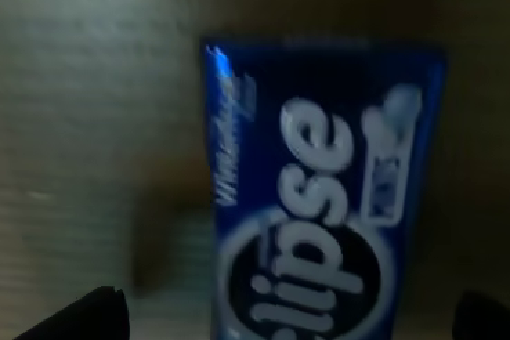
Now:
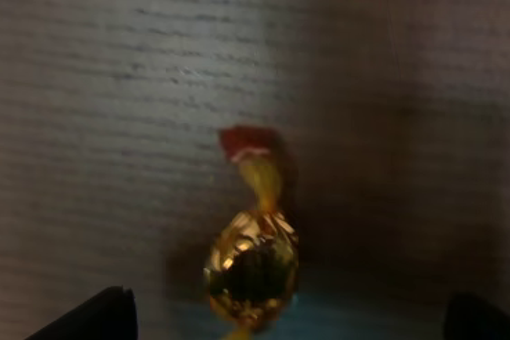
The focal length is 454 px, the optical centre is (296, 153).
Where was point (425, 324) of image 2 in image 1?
on the gripper
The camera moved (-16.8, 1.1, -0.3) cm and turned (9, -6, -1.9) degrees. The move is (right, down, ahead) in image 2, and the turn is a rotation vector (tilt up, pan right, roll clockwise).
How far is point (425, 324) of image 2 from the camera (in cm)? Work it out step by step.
Same point in image 1: it moves with the camera, so can't triangulate
Depth by eye ~ 10.8 cm
